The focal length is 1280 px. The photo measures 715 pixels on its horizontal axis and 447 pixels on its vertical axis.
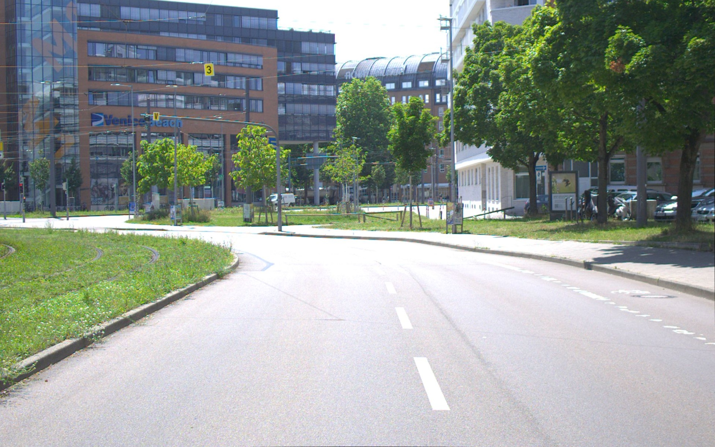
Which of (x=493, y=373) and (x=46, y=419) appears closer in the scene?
(x=46, y=419)

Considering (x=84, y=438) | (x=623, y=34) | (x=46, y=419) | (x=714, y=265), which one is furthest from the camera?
(x=623, y=34)

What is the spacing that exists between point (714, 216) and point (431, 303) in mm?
26004

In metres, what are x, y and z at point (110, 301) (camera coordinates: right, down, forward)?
(-3.33, 1.12, 17.41)

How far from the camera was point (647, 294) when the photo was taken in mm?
22280

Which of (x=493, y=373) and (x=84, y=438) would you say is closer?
(x=84, y=438)

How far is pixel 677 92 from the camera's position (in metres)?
32.8

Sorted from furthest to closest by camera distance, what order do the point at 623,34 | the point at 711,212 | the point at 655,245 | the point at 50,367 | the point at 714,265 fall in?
the point at 711,212 > the point at 655,245 > the point at 623,34 > the point at 714,265 > the point at 50,367

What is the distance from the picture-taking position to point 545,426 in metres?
8.93

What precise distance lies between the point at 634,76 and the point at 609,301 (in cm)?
1388

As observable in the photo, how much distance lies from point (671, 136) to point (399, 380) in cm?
2715

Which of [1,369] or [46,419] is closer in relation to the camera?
[46,419]

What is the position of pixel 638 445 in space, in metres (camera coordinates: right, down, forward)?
(1.86, 1.47, 8.37)

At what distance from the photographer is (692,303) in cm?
2033

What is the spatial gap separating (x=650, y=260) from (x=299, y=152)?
48002mm

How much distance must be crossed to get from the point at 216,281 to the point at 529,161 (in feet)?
168

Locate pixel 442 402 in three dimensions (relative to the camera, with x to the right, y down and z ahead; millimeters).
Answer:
(689, 1426, 10011)

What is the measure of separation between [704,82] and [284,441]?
21785 mm

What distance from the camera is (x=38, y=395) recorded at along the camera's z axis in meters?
10.1

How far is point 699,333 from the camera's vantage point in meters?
15.7

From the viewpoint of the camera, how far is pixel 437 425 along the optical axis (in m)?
8.93

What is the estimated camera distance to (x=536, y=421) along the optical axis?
29.5 ft

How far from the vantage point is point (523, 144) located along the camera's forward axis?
61.5 m
